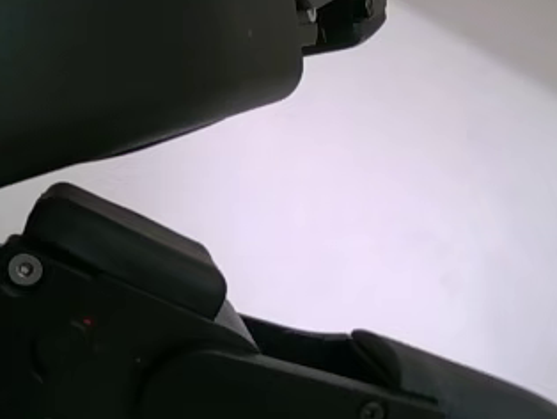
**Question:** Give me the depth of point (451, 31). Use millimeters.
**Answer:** 497 mm or so.

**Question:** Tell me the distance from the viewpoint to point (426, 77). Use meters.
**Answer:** Estimated at 0.43 m.

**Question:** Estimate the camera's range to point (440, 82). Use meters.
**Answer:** Approximately 0.43 m.

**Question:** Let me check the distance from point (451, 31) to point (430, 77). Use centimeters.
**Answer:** Just about 8 cm.

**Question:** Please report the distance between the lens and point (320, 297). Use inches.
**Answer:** It's 11 in away.

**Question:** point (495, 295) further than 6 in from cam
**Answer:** yes

